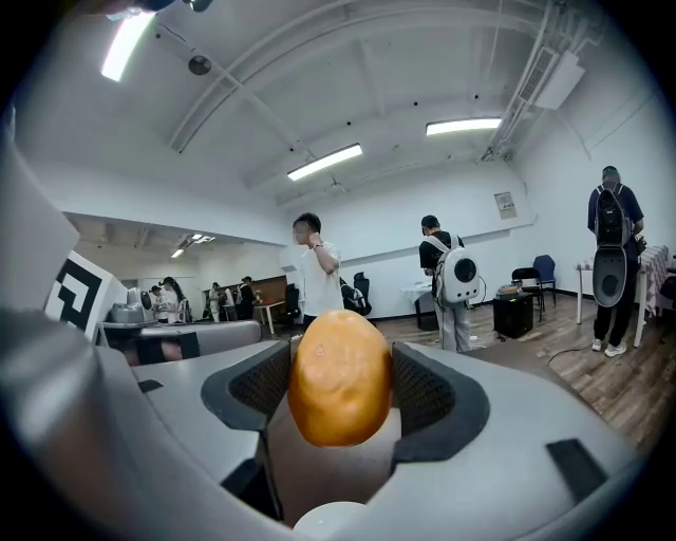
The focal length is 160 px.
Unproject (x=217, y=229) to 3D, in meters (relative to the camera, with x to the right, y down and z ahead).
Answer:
(-2.268, -0.653, 2.503)

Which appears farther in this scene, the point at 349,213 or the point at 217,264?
the point at 217,264

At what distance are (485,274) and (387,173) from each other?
3212mm

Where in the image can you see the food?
[341, 377]

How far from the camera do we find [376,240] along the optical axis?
377.0 cm

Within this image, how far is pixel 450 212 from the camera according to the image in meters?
3.090

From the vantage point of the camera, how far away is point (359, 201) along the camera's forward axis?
3.895 meters

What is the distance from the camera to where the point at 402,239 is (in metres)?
3.534

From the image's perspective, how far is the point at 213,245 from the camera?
21.410 ft

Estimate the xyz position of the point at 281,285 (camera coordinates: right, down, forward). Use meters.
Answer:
(-1.862, 0.648, 4.888)

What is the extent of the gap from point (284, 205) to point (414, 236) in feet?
11.625

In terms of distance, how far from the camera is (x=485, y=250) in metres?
2.834

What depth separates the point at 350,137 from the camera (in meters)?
2.559

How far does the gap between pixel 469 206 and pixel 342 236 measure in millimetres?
3101

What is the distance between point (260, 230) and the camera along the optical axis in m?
3.565

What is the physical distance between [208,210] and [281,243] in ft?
6.735

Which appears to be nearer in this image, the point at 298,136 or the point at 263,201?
the point at 298,136

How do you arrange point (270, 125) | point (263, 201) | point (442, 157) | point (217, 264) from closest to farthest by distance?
point (270, 125)
point (442, 157)
point (263, 201)
point (217, 264)
